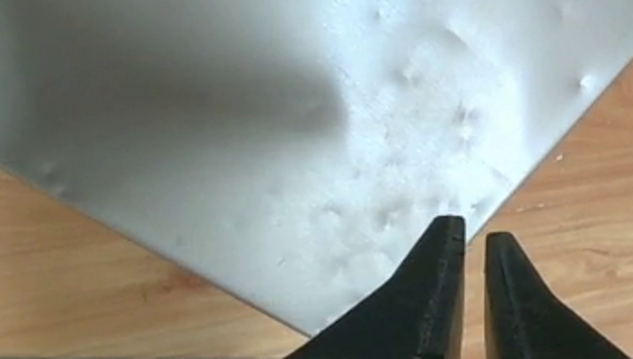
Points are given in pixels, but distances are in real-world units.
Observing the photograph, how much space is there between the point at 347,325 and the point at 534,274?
0.032 m

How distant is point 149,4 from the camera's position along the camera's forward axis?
152mm

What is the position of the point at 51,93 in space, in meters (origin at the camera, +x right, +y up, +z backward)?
(-0.047, 0.016, -0.154)

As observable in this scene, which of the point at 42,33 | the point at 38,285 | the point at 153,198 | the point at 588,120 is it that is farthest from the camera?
the point at 588,120

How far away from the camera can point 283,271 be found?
0.612 ft

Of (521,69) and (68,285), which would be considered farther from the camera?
(68,285)

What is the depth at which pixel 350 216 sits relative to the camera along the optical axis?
18.6 centimetres

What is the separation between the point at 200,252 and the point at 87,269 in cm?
9.2

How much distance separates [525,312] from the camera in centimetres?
9.5

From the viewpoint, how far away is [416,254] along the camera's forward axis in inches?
4.76

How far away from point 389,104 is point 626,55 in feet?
0.214

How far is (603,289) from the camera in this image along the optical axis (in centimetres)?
34.4

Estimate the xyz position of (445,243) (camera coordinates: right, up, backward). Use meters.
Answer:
(0.021, -0.010, -0.125)

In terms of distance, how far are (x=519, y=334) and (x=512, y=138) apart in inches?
4.29

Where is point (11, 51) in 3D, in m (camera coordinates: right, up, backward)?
(-0.052, 0.023, -0.149)

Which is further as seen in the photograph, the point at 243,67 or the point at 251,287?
the point at 251,287

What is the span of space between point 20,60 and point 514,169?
0.368 ft

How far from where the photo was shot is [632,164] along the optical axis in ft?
1.028

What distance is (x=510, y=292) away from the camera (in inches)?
4.00

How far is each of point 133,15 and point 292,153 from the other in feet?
0.143

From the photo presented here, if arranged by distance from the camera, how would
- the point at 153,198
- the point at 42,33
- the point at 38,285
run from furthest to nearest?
the point at 38,285 → the point at 153,198 → the point at 42,33

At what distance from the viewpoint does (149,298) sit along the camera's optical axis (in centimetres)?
27.0

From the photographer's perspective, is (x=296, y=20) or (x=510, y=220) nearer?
(x=296, y=20)
